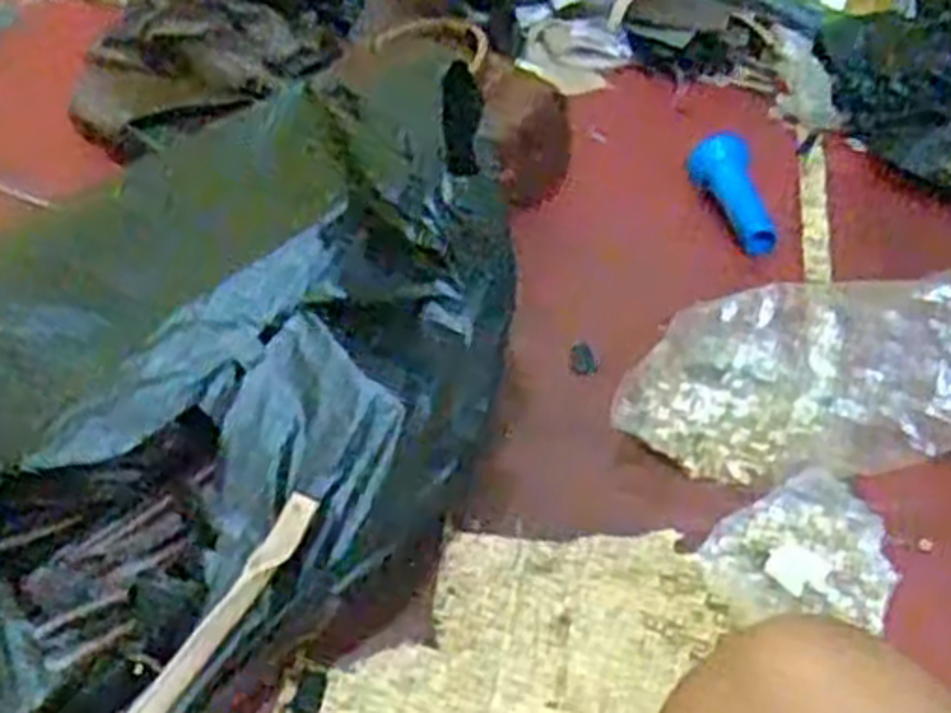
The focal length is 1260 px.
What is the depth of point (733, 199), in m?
1.17
